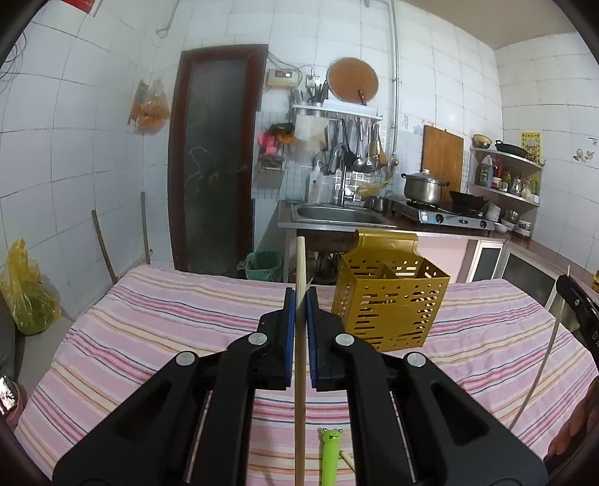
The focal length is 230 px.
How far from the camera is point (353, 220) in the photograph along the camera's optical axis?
3.858 feet

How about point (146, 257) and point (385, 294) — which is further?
point (146, 257)

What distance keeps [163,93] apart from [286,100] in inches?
35.40

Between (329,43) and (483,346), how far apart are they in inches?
72.24

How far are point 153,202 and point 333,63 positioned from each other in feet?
5.39

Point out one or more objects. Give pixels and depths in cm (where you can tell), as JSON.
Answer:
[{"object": "striped table", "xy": [149, 329], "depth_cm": 28.5}, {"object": "sink", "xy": [337, 215]}, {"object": "green frog-topped utensil", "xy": [329, 456]}, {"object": "wooden chopstick", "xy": [299, 261]}, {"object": "yellow perforated utensil holder", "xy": [389, 299], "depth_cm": 27.4}]

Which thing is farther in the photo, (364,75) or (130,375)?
(364,75)

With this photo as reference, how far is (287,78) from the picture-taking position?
1.26 meters

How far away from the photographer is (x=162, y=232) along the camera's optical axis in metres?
1.55

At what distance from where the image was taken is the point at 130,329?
26.9 cm

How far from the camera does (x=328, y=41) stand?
119.3cm

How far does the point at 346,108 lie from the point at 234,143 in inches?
30.68

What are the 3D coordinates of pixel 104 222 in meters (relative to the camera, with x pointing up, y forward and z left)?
(0.097, 1.020, 1.174)

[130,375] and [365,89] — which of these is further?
[365,89]

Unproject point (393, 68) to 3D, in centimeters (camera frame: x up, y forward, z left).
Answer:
(126.5, 127.4, -70.2)

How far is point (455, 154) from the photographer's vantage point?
148.5 centimetres

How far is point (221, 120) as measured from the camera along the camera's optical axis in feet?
4.46

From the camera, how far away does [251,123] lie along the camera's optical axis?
4.512ft
